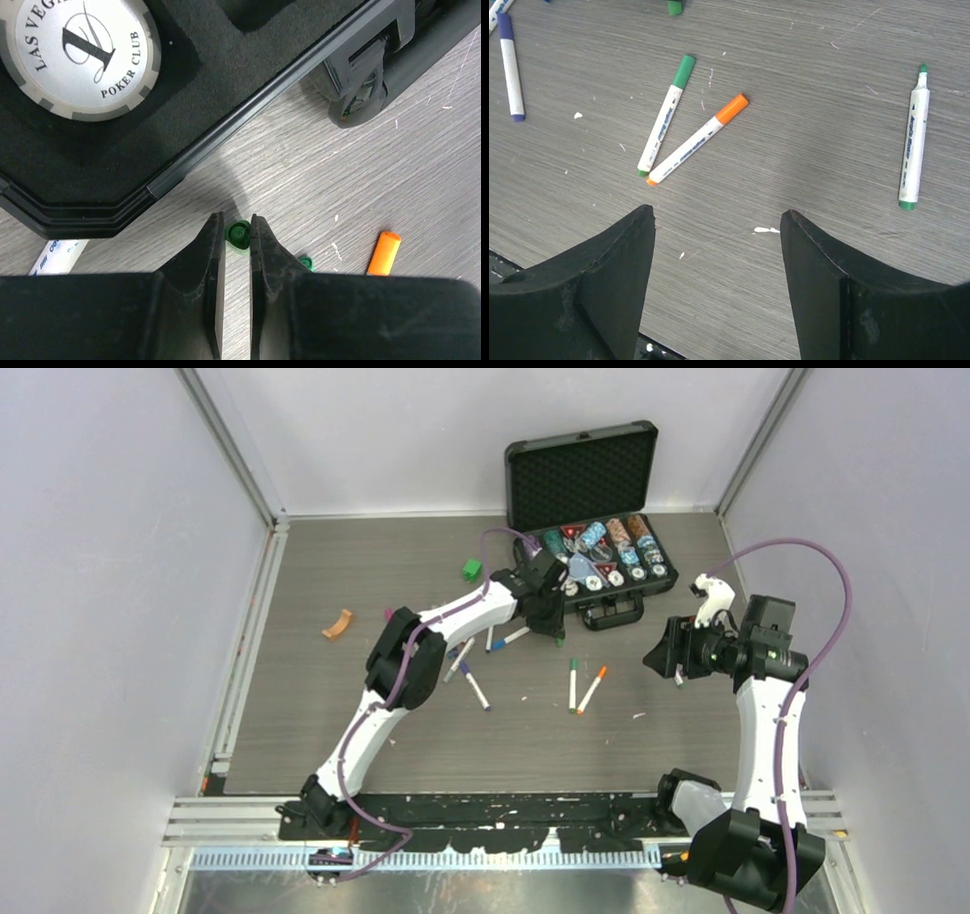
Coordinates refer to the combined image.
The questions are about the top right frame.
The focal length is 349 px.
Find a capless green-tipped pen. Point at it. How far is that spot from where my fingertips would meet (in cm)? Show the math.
Where the fingertips would meet: pixel (716, 217), depth ≈ 14.9 cm
Capless green-tipped pen: pixel (913, 138), depth ≈ 26.2 cm
Forward = object depth - fingertip depth = 26.2 - 14.9 = 11.3 cm
Right of the fingertips ≈ 14.7 cm
Down from the fingertips ≈ -4.5 cm
Straight-line distance = √(forward² + right² + down²) = √(11.3² + 14.7² + (-4.5)²) = 19.1 cm
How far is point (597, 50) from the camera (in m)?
0.358
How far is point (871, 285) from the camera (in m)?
0.066
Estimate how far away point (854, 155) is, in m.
0.285
